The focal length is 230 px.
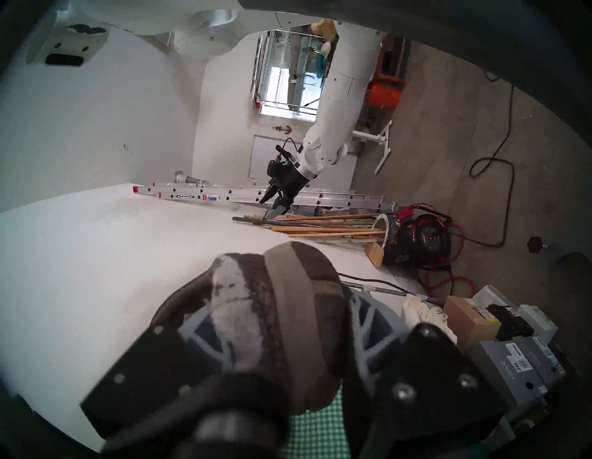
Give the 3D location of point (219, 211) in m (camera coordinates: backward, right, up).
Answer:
(-2.200, -0.740, 0.164)

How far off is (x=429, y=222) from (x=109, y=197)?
8.763 feet

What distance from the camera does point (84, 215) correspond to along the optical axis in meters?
1.43

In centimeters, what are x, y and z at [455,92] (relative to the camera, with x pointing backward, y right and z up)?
(-139.4, 116.0, 97.3)

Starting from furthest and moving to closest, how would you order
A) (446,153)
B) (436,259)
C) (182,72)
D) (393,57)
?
(182,72)
(393,57)
(446,153)
(436,259)

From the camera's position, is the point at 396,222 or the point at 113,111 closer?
the point at 396,222

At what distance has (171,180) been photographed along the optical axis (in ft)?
11.62

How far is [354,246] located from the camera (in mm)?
1936

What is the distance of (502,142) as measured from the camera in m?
0.94

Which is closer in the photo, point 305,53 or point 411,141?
point 411,141

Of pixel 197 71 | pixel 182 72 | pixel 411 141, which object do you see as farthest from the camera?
pixel 197 71

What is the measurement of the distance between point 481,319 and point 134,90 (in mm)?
3505

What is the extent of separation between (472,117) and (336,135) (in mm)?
1315

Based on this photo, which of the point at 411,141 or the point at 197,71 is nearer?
the point at 411,141

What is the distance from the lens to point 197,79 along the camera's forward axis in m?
3.53

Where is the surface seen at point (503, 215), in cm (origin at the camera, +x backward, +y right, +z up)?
(-89.9, 97.0, 5.7)

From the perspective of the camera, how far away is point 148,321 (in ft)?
2.39

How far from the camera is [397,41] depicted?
2386mm

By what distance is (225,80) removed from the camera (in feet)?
12.09

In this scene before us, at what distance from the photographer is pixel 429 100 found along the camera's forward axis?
70.11 inches

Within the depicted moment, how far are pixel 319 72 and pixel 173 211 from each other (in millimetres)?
3365

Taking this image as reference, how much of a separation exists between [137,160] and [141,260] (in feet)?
7.39

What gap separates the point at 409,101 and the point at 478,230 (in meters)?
1.79
